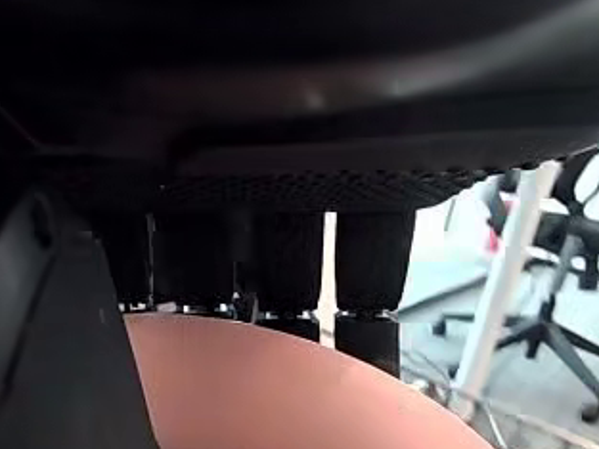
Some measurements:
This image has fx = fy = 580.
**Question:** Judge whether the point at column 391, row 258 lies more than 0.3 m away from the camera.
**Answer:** no

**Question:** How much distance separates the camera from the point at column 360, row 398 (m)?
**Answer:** Somewhere near 0.105 m.

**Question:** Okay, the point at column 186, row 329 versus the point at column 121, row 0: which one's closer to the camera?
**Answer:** The point at column 121, row 0 sits closer.

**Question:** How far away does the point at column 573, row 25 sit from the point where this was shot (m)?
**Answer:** Roughly 0.058 m.

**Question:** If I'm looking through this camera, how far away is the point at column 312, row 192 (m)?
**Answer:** Depth: 0.079 m.

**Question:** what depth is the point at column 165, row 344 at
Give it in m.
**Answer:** I'd estimate 0.111 m.

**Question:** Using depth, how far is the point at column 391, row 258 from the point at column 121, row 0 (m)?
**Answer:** Around 0.088 m, point to point.

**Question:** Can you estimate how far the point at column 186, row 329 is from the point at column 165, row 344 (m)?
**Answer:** Looks like 0.005 m.

